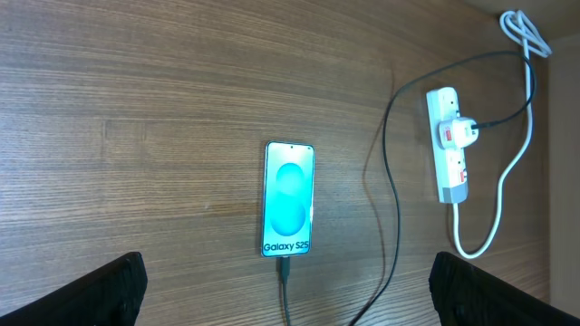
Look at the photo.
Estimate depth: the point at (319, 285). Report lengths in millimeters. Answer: 412 millimeters.
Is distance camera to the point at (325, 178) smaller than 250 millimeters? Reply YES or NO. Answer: NO.
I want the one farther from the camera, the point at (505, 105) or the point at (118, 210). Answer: The point at (505, 105).
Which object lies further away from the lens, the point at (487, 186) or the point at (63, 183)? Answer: The point at (487, 186).
